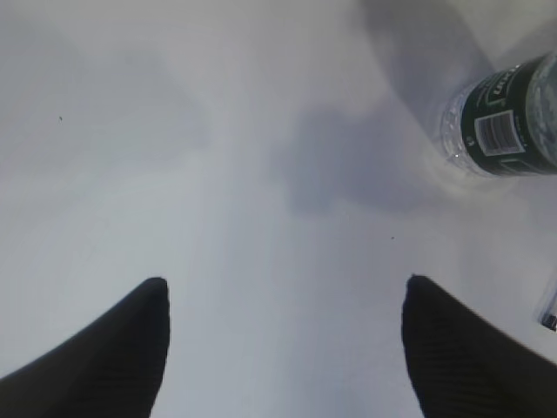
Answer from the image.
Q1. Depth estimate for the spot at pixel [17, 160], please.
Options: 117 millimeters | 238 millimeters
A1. 238 millimeters

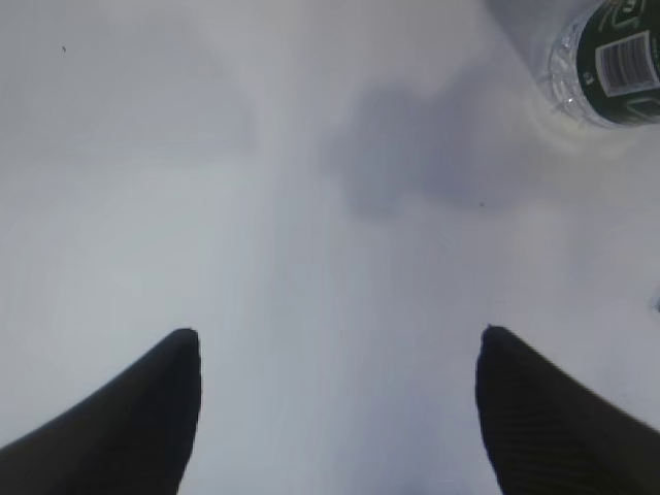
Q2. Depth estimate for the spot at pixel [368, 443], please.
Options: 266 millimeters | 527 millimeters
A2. 266 millimeters

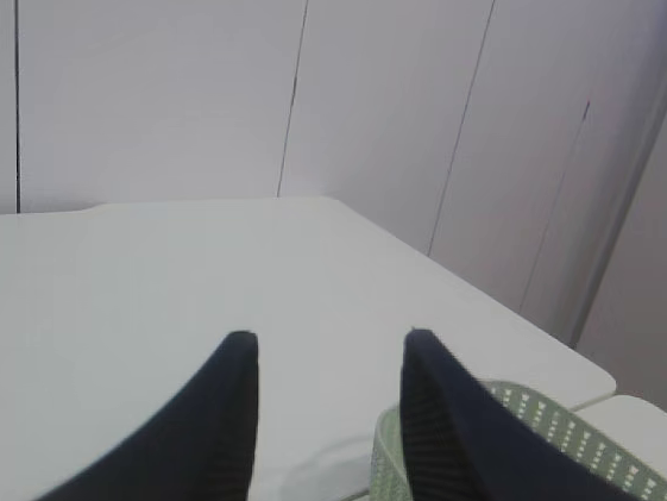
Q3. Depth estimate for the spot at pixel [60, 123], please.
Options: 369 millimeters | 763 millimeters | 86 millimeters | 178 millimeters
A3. 763 millimeters

